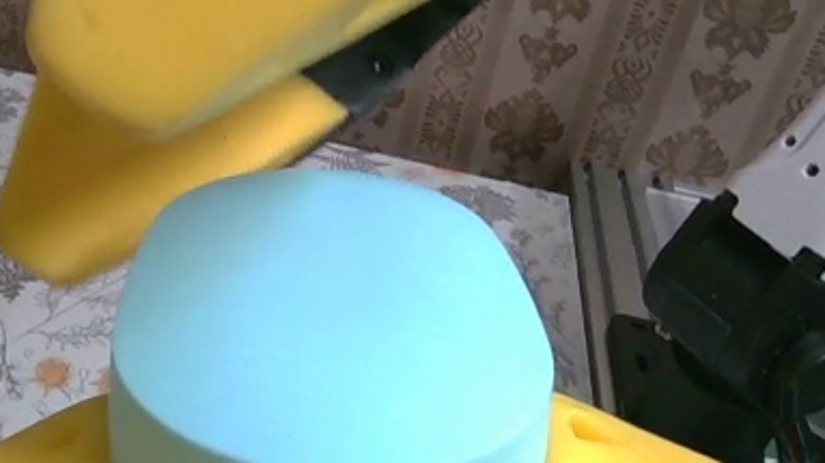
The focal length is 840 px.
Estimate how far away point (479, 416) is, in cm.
6.4
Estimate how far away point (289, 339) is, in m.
0.071
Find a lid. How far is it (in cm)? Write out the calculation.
Location: (330, 393)
Edge pixels: (112, 350), (550, 390)
Size in pixels = sqrt((550 - 112)^2 + (390 - 350)^2) = 440 px
Physical size: about 3.6 cm
Distance = focal length * physical size / size in pixels = 840 * 3.6 / 440 = 6.9 cm
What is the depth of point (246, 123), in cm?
14.3
